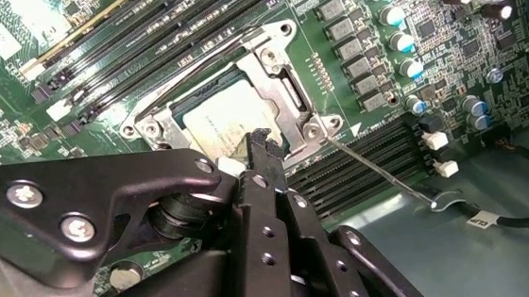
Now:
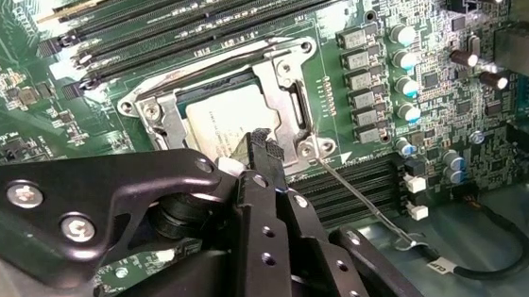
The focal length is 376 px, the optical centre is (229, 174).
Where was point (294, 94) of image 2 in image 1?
[285, 79]
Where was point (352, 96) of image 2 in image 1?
[346, 66]
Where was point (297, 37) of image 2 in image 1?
[274, 22]
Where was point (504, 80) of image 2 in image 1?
[509, 8]
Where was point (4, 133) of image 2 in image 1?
hidden
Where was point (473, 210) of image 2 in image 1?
[510, 153]
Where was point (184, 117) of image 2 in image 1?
[184, 127]
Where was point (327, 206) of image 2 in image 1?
[349, 182]
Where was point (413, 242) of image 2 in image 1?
[447, 202]
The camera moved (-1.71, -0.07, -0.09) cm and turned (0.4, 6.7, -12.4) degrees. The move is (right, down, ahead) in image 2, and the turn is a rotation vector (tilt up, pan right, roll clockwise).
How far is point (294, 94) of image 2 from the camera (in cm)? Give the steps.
Match in image 1: (285, 79)
Lens distortion: small
Without the rotation = (285, 79) rotated by (-0.4, -6.7, 12.4) degrees = (259, 92)
Shift in x = 259 - 294 = -35 px
Pixels from centre = 259 - 229 = 30 px
Depth = (focal length × move right - pixels from centre × move ahead) / shift = (376 × (-1.71) - 30 × (-0.09)) / (-35) = (-642.96 - (-2.7)) / (-35) = -640.26 / (-35) = 18.3 cm
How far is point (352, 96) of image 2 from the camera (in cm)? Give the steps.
Match in image 1: (346, 66)
Lens distortion: small
Without the rotation = (346, 66) rotated by (-0.4, -6.7, 12.4) degrees = (319, 94)
Shift in x = 319 - 352 = -33 px
Pixels from centre = 319 - 229 = 90 px
Depth = (focal length × move right - pixels from centre × move ahead) / shift = (376 × (-1.71) - 90 × (-0.09)) / (-33) = (-642.96 - (-8.1)) / (-33) = -634.86 / (-33) = 19.2 cm
